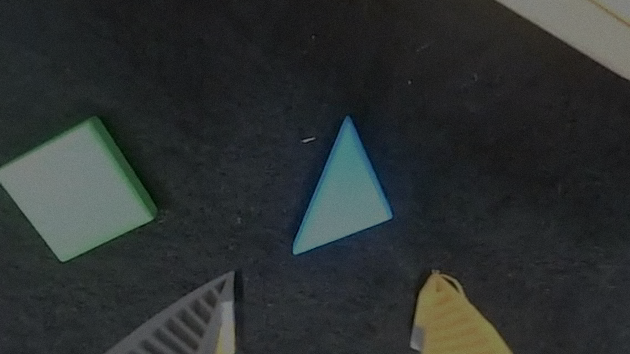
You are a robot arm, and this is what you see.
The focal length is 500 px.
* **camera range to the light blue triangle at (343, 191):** 157mm
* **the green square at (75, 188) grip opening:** 37mm
